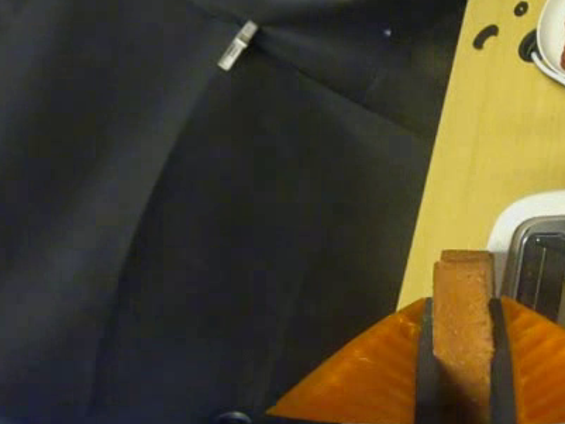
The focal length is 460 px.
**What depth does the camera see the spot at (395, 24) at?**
78.2 cm

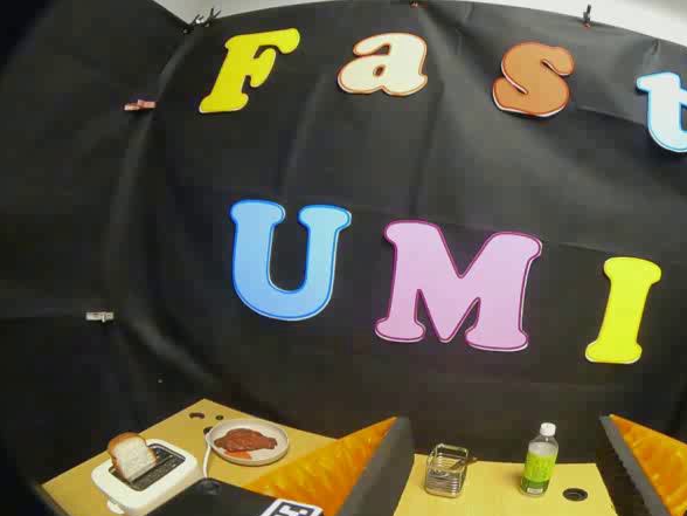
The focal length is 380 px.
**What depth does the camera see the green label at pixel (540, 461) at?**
56.2 cm

